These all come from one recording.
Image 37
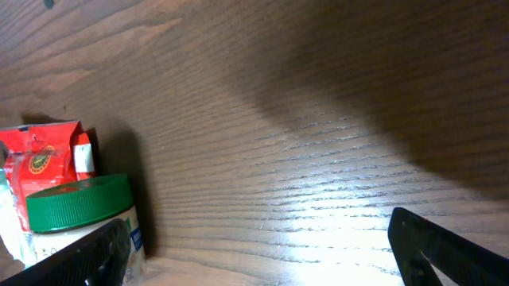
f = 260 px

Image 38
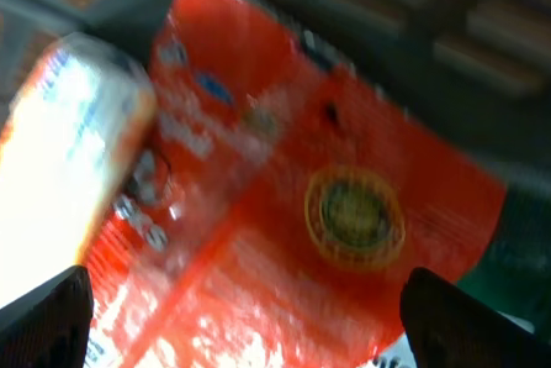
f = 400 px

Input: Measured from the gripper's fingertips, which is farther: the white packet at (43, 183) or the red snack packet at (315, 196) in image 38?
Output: white packet
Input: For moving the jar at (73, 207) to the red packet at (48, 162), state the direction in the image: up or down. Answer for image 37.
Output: up
